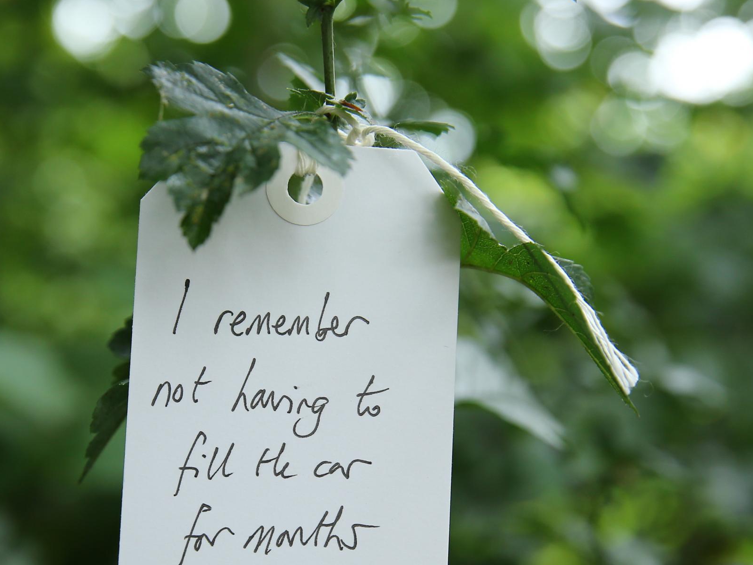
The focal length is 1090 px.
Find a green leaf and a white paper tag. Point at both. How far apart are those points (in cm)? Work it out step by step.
Green leaf: pixel (532, 277), depth ≈ 19.7 cm
White paper tag: pixel (289, 493), depth ≈ 20.5 cm
Offset across the image ≈ 6.0 cm
Depth offset = 20.5 − 19.7 = 0.8 cm
Total distance = √(offset across the image² + depth offset²) = √(6.0² + 0.8²) = 6.1 cm
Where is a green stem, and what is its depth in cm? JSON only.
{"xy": [328, 50], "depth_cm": 20.5}
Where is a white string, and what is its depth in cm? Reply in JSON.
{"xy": [486, 204], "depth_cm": 20.0}
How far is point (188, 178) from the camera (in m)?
0.183
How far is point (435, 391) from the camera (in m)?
0.204
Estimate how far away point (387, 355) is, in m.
0.204
